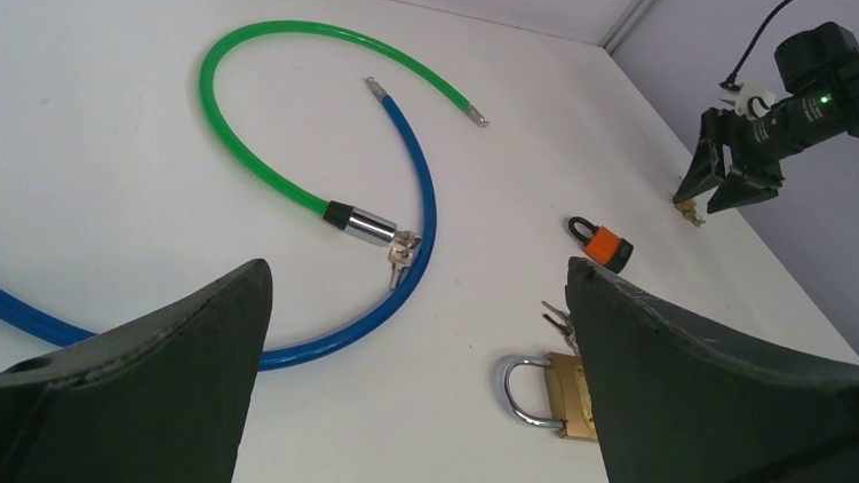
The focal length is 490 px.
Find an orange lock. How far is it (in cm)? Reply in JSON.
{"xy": [609, 248], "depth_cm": 52.1}
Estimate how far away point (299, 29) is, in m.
0.551
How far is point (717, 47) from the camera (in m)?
0.832
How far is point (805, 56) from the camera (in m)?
0.526
